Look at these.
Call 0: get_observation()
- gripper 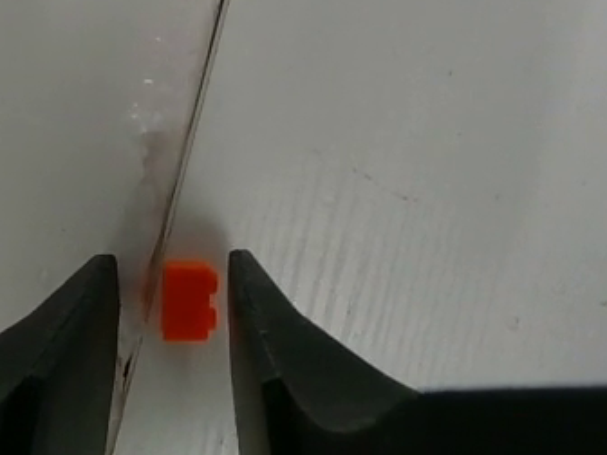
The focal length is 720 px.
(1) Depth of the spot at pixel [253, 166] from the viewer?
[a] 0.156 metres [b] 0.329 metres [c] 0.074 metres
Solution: a
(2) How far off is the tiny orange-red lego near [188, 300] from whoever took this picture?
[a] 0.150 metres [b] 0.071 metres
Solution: a
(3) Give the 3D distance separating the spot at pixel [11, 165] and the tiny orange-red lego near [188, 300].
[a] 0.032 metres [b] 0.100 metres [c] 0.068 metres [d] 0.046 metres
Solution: d
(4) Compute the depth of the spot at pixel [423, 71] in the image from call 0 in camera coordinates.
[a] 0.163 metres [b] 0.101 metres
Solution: a
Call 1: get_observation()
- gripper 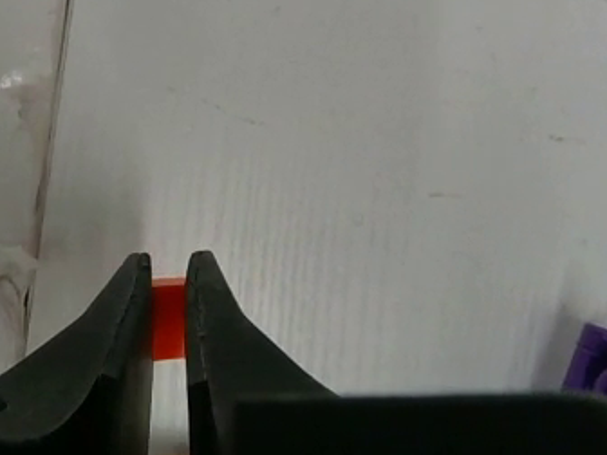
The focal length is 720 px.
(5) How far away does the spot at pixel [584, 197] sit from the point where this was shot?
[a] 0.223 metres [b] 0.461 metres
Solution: a
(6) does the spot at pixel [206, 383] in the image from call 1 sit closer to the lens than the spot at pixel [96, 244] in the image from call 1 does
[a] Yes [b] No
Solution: a
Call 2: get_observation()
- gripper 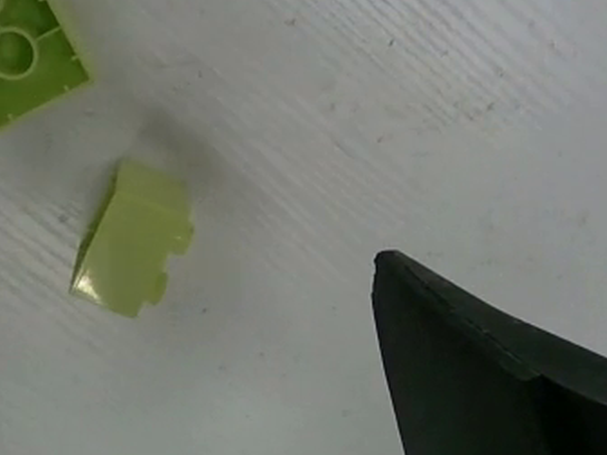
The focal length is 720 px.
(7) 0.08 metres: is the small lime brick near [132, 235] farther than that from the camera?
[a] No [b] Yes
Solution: b
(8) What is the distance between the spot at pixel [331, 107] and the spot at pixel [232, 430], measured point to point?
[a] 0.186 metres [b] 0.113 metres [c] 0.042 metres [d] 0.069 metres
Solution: b
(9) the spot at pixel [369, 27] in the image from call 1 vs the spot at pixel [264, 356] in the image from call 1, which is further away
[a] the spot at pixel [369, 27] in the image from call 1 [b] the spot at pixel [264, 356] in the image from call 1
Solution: a
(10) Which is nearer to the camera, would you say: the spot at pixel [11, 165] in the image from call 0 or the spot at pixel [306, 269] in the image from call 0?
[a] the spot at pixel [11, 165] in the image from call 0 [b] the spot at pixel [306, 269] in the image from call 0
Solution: a
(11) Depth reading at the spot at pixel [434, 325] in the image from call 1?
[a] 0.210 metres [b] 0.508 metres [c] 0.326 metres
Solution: a
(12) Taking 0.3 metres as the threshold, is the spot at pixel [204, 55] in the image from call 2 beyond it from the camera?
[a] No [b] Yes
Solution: a
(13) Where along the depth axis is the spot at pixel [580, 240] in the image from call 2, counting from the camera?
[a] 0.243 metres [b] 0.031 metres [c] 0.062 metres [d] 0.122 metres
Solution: a
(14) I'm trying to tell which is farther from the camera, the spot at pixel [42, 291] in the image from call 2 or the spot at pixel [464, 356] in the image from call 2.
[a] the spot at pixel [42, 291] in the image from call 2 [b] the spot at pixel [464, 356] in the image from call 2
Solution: a
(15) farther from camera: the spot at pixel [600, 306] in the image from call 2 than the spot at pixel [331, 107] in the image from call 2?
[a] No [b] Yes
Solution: b
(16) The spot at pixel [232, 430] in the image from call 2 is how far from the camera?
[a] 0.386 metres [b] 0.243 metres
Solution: b
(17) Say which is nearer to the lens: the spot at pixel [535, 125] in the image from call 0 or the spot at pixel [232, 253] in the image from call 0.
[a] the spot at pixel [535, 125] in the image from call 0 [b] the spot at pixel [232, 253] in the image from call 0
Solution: b
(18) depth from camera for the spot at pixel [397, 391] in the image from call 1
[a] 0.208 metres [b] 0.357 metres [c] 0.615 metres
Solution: a
